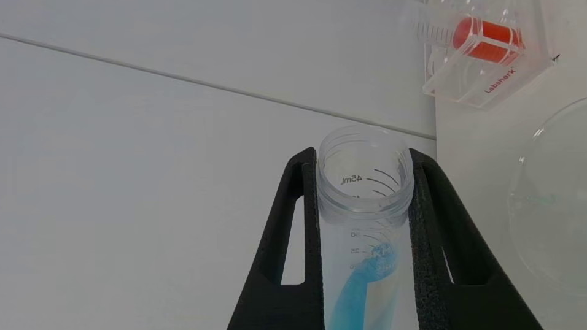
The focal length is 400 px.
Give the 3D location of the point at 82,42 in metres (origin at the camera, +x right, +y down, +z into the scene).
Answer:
(-0.219, -0.128, 0.436)

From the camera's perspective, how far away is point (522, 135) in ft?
1.105

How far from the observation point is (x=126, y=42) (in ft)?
1.463

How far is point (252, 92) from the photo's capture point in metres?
0.458

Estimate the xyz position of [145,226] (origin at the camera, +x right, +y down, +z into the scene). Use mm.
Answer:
(-138, 58, 382)

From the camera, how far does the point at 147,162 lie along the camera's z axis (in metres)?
0.406

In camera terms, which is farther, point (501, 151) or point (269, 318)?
point (501, 151)

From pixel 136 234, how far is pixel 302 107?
0.223 meters

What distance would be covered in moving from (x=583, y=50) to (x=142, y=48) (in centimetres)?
41.9

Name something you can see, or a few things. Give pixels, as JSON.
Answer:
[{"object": "blue-pigment test tube", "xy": [364, 248]}]

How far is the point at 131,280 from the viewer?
0.361m

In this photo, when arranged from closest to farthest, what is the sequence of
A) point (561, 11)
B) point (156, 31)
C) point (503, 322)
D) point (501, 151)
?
point (503, 322)
point (561, 11)
point (501, 151)
point (156, 31)

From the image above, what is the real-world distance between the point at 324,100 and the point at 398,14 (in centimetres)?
19.0

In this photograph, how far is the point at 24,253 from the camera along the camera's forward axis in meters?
0.356

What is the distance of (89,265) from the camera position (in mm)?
359

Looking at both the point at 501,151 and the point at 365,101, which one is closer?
the point at 501,151

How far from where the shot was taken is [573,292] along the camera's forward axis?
10.50 inches

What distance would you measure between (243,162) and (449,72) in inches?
8.76
